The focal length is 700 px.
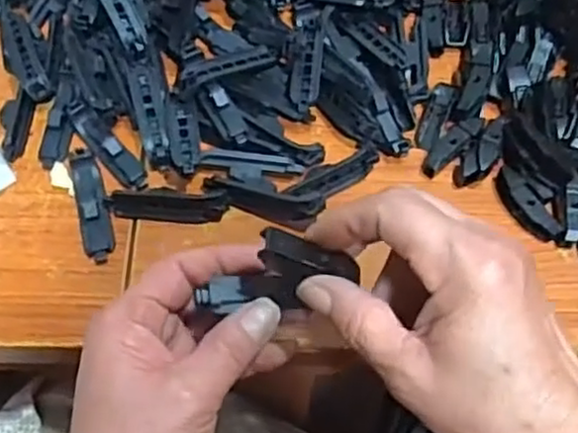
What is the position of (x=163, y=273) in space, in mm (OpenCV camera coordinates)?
(-57, 26, 319)

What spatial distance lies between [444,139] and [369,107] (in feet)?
0.172

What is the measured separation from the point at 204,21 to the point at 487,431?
0.348 metres

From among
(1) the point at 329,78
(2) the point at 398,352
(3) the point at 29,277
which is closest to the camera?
(2) the point at 398,352

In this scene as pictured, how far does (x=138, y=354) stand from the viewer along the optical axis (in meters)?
0.299

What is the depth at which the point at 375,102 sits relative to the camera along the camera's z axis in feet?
1.495

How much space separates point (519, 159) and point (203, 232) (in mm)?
201

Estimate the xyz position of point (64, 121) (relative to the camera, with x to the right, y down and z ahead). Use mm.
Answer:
(-147, -63, 457)

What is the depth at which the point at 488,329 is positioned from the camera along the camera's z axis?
0.252 meters

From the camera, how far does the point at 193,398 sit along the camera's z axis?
28.6cm

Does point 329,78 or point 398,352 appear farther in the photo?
point 329,78

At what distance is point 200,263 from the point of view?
325mm

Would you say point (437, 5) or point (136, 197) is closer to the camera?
point (136, 197)

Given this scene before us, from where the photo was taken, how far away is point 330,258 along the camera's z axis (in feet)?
0.999

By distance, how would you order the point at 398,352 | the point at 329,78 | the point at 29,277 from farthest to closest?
the point at 329,78 > the point at 29,277 > the point at 398,352

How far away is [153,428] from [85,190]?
0.201m

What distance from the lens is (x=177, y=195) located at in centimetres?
43.2

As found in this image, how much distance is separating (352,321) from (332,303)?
12 mm

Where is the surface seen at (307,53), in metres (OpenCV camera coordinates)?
(0.012, -0.108, 0.466)

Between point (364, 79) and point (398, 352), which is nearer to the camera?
point (398, 352)

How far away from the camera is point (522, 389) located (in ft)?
0.828

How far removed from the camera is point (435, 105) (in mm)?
473

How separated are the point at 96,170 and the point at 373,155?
175mm
